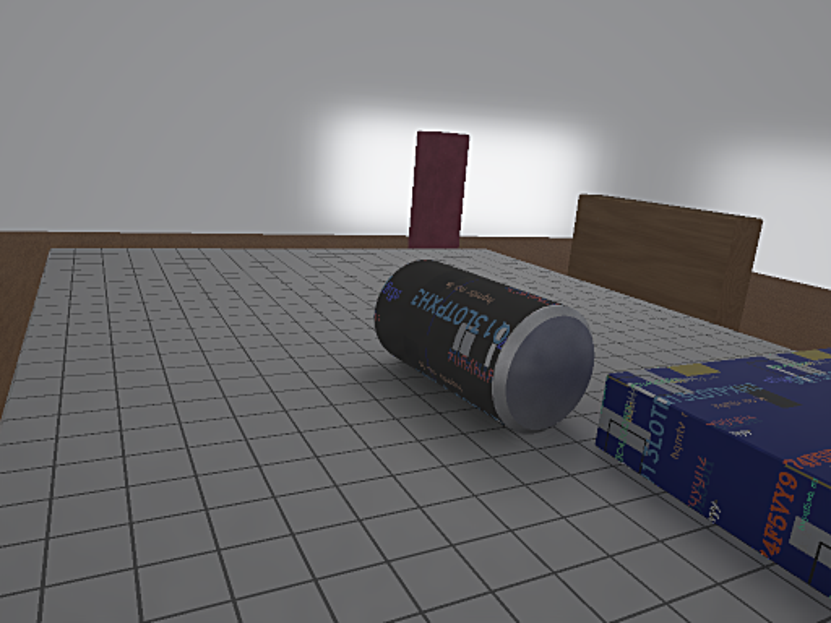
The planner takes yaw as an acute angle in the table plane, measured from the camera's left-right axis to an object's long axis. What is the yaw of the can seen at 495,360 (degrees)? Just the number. 58
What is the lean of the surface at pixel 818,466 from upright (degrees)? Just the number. 89
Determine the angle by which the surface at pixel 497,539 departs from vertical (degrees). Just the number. 90
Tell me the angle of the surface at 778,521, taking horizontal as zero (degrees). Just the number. 90
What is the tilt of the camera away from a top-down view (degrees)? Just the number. 75
